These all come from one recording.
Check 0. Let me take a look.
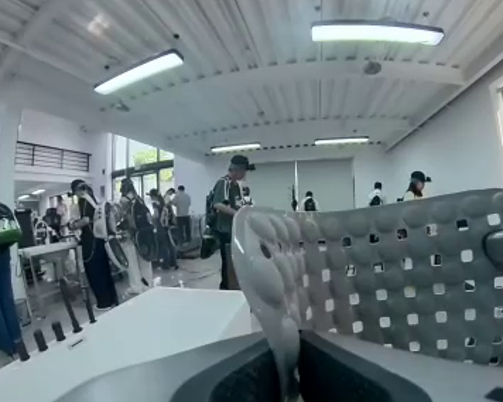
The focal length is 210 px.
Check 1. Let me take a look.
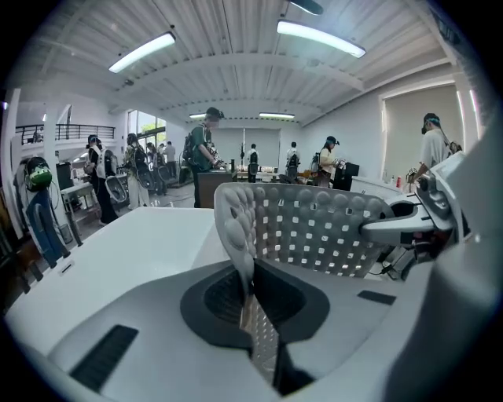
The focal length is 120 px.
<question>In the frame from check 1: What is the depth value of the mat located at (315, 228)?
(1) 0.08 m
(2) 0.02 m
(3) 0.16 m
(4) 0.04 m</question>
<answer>(3) 0.16 m</answer>
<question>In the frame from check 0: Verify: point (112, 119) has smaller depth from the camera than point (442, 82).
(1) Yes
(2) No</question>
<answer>(2) No</answer>
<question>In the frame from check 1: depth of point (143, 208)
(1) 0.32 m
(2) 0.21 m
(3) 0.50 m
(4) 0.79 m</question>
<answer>(4) 0.79 m</answer>
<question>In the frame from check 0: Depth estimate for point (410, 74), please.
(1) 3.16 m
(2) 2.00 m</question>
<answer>(2) 2.00 m</answer>
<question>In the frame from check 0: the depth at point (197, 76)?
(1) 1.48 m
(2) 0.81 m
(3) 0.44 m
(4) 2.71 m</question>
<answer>(4) 2.71 m</answer>
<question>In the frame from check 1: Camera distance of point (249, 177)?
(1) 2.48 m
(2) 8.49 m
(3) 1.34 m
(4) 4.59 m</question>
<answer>(4) 4.59 m</answer>
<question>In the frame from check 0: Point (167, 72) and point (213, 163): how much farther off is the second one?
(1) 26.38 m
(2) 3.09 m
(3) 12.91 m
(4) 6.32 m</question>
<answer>(2) 3.09 m</answer>
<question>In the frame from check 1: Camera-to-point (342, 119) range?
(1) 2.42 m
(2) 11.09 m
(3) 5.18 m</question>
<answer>(1) 2.42 m</answer>
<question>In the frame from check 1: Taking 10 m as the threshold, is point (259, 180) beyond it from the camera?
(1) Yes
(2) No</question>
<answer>(2) No</answer>
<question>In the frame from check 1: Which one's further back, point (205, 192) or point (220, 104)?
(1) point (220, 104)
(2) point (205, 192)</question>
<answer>(1) point (220, 104)</answer>
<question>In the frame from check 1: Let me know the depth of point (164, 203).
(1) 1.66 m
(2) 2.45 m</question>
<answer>(2) 2.45 m</answer>
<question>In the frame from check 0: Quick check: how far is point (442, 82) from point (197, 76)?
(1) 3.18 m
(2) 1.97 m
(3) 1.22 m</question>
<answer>(1) 3.18 m</answer>
